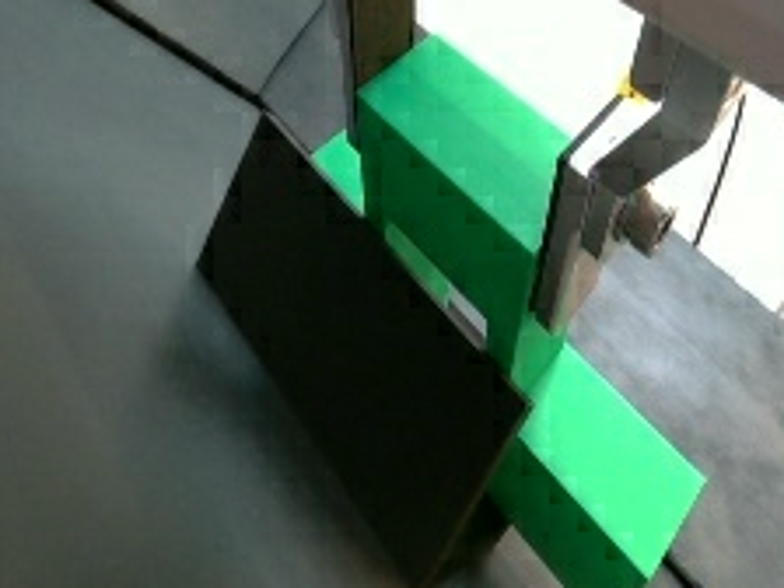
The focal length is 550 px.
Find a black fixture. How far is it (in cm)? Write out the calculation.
Pixel: (358, 369)
Endpoints: (285, 394), (429, 300)
Size in the image = sqrt((429 - 285)^2 + (394 - 300)^2) = 172 px
Actual size: about 5.3 cm
Distance from the camera = focal length * actual size / size in the image = 550 * 5.3 / 172 = 16.9 cm
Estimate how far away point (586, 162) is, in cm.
10.4
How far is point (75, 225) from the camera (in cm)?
16.1
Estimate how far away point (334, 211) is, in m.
0.170
